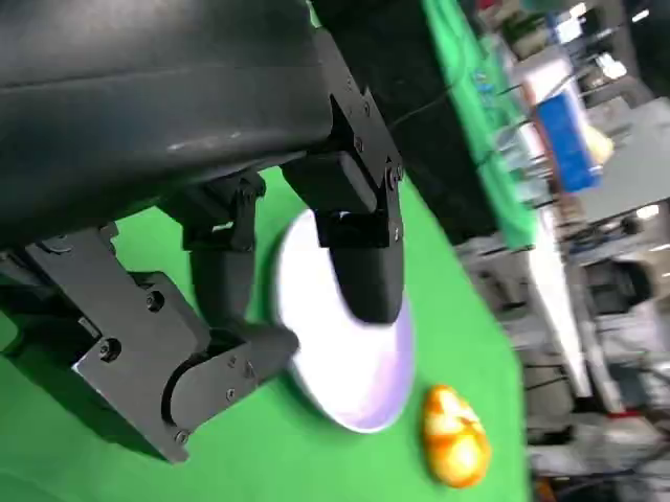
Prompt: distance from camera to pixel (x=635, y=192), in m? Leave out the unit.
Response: 1.179

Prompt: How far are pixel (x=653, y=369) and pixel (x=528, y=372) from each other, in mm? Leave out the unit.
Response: 926

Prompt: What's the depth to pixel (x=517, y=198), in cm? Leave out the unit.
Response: 96.6

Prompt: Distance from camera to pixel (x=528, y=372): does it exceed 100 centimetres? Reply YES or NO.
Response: YES.

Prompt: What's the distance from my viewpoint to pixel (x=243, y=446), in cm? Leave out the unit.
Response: 24.8

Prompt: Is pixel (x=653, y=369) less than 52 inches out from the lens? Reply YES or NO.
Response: NO.

